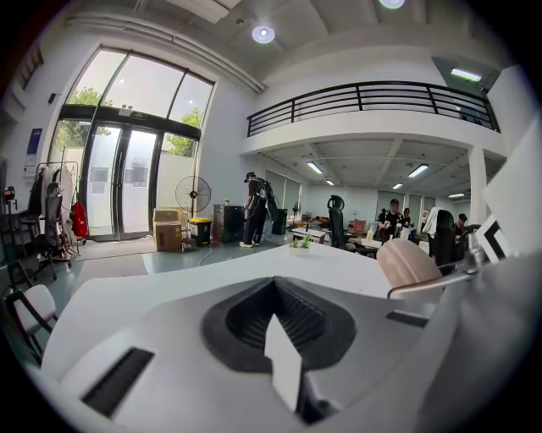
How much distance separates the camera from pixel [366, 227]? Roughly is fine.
Around 214in

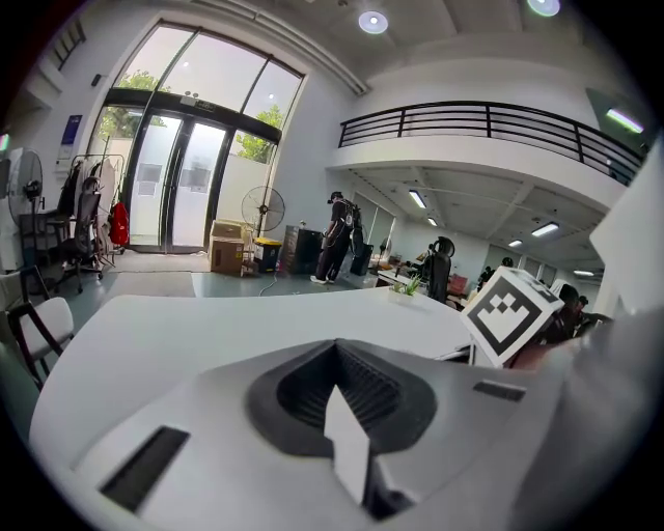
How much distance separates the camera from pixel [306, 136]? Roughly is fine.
Around 108in

